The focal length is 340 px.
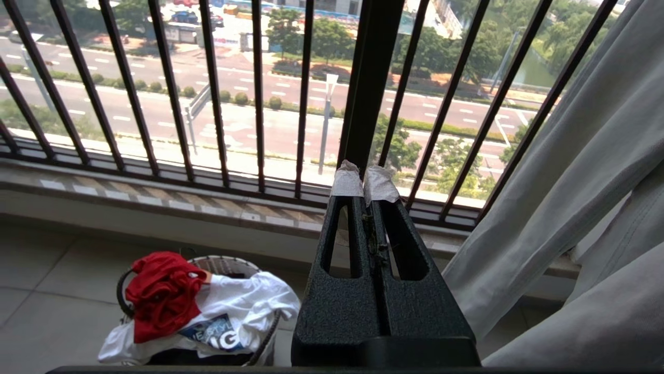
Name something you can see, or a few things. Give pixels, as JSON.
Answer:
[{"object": "white garment", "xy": [243, 302]}, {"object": "laundry basket", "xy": [227, 264]}]

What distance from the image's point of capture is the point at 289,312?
73.2 cm

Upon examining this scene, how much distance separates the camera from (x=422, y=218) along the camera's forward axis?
1.244 m

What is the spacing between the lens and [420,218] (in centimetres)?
124.5
